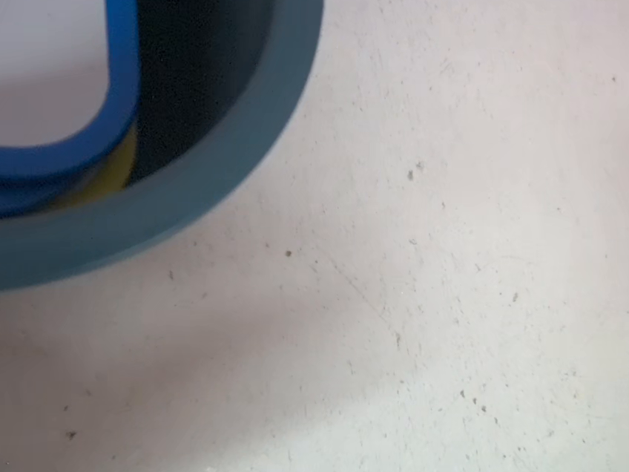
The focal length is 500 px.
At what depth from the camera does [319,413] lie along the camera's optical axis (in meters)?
0.149

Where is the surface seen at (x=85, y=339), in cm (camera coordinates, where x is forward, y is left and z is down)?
(13.1, 5.6, 2.5)

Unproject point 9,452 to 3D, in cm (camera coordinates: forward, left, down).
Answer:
(12.2, 6.9, 4.7)

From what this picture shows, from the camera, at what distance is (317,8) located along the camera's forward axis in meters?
0.087

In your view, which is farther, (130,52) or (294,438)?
(294,438)

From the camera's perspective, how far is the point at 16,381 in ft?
0.408

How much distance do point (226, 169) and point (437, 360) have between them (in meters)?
0.118

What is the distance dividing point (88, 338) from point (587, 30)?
23.6 centimetres

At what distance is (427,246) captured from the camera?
6.79 inches

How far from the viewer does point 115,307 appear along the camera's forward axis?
0.134 meters

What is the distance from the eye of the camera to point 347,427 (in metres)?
0.152

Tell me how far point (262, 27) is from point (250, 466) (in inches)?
4.24

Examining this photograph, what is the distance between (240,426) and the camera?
141mm

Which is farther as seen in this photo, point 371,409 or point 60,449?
point 371,409

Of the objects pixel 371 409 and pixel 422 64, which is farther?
pixel 422 64

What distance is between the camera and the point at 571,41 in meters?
0.219

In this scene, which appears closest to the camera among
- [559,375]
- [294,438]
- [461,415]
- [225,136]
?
[225,136]

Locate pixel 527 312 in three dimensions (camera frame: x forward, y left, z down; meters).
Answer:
(0.186, -0.085, 0.029)

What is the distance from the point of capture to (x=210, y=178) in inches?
2.97

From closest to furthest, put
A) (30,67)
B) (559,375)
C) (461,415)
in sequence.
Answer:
(30,67)
(461,415)
(559,375)

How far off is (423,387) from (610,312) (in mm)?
105

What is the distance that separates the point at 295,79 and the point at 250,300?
0.077m

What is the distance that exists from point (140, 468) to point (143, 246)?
82 mm
